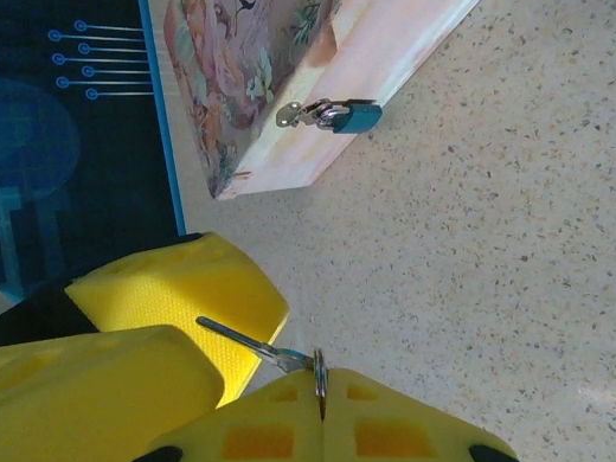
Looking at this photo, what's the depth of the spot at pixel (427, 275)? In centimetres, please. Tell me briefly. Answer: The z-distance from the camera to the spot at pixel (427, 275) is 30 centimetres.
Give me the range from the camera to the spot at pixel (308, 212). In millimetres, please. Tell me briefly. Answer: Relative to the camera, the spot at pixel (308, 212) sits at a depth of 410 millimetres.
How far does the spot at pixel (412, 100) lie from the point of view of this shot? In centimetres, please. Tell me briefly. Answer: From where the picture was taken, the spot at pixel (412, 100) is about 29 centimetres away.
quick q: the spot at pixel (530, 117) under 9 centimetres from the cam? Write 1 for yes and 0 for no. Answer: 0
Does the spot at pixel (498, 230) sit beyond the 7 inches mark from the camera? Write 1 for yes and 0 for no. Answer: 1
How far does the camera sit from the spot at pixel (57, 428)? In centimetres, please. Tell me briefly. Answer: The spot at pixel (57, 428) is at a depth of 7 centimetres.
